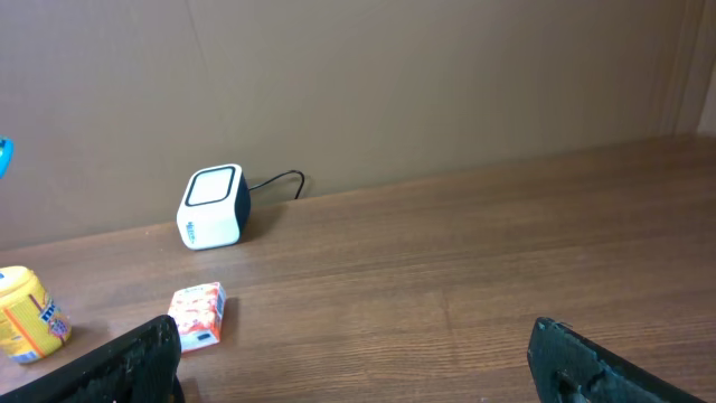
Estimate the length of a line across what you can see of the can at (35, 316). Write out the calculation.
Real size ≈ 9.0 cm
Endpoints: (35, 275), (35, 361)
Apparent size = 361 - 275 = 86 px
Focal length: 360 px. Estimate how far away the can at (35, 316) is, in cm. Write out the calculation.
Depth = focal length × real size / apparent size = 360 × 9.0 / 86 = 37.7 cm
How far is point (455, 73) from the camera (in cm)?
57.0
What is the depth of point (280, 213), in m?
0.610
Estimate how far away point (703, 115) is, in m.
0.598
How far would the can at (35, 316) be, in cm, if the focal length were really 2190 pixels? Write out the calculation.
Depth = focal length × real size / apparent size = 2190 × 9.0 / 86 = 229.2 cm
